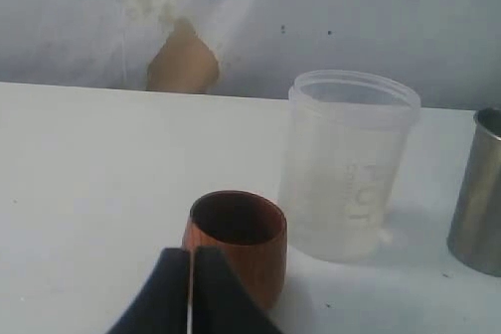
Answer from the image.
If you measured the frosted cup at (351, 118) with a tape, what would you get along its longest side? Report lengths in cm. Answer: 16.6cm
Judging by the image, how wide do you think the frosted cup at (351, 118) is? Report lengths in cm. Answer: 8.6cm
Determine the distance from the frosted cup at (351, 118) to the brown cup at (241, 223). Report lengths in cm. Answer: 11.3cm
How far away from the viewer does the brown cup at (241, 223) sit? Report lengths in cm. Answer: 37.4cm
